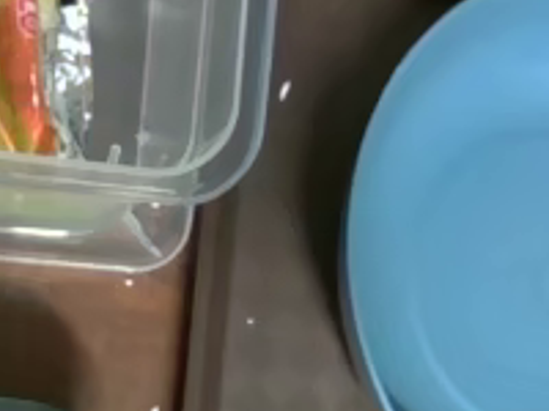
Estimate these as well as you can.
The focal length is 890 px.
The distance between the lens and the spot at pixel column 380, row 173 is 30 cm.
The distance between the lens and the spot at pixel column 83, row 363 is 27 cm.
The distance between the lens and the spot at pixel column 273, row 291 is 30 cm.
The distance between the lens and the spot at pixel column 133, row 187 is 19 cm.
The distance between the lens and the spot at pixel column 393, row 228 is 31 cm.
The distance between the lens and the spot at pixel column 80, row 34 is 26 cm.
